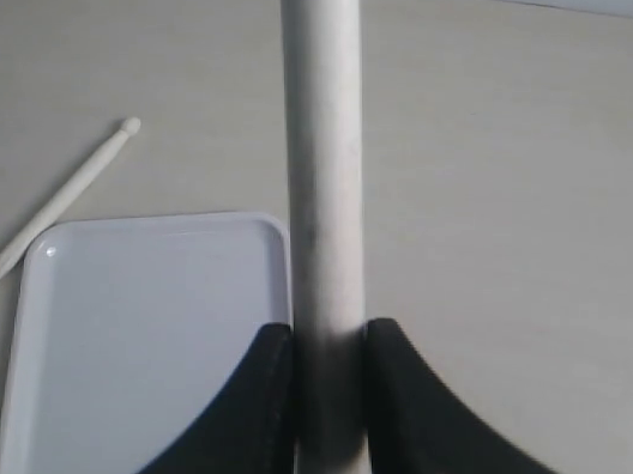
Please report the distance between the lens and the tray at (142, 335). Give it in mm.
436
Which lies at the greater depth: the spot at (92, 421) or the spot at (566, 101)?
spot at (566, 101)
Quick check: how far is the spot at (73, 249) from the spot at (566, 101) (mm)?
453
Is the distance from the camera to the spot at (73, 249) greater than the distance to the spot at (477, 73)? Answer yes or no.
no
